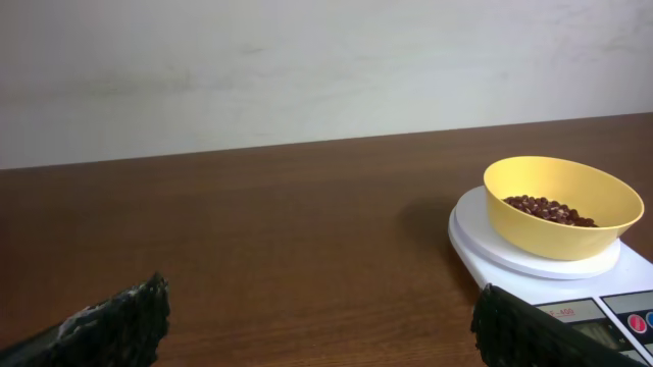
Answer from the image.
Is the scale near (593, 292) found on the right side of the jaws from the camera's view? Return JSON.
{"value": true}
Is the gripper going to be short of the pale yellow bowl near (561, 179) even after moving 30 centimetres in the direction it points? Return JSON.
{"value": false}
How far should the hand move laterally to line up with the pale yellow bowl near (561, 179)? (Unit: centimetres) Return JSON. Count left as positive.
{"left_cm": -24}
